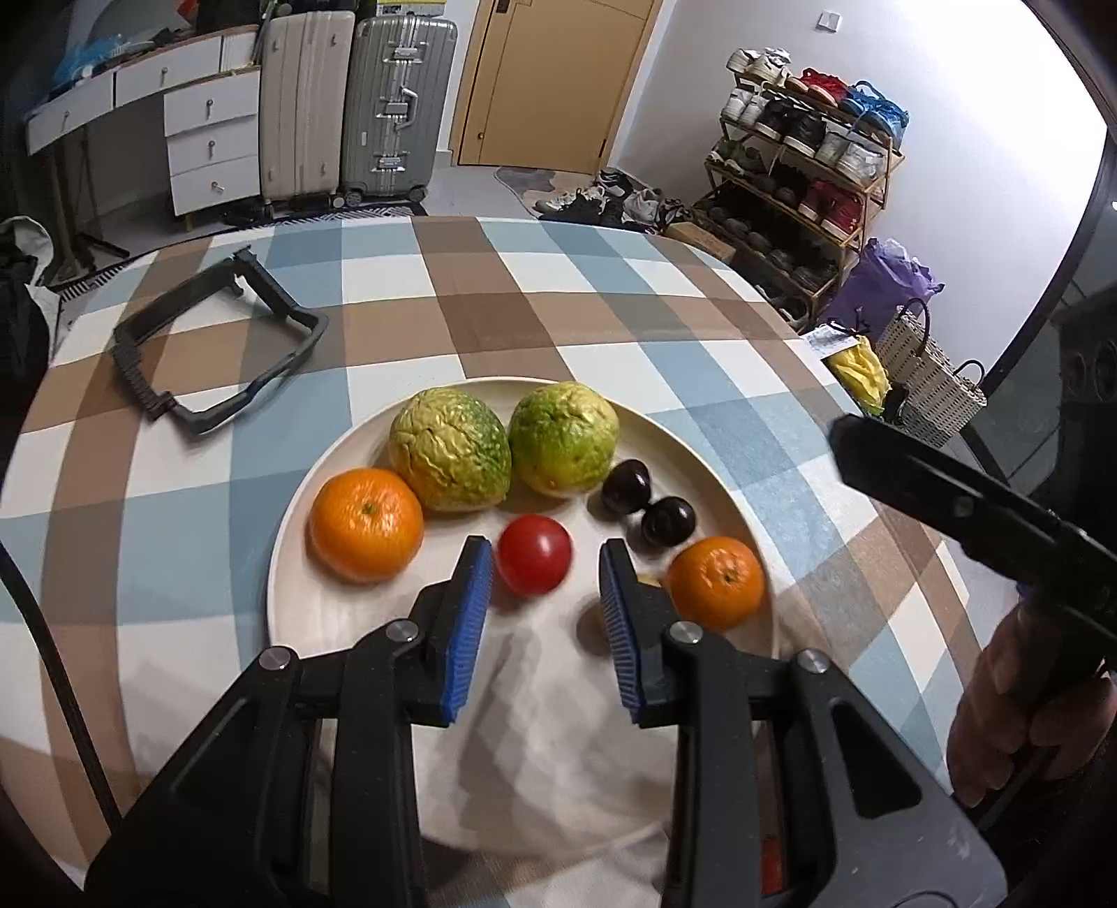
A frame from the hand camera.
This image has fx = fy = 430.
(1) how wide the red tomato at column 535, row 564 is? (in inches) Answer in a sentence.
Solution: Side to side, the width of the red tomato at column 535, row 564 is about 1.1 inches.
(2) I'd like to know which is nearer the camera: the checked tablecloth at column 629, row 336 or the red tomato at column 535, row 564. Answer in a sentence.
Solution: Of the checked tablecloth at column 629, row 336 and the red tomato at column 535, row 564, nearest the camera position is the red tomato.
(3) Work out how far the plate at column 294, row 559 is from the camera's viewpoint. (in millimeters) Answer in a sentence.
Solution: The estimated depth of the plate at column 294, row 559 from the camera is 127 millimeters.
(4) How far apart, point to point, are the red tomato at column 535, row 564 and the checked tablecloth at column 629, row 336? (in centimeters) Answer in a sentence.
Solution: The checked tablecloth at column 629, row 336 lies at a distance from the red tomato at column 535, row 564 of about 20.8 centimeters.
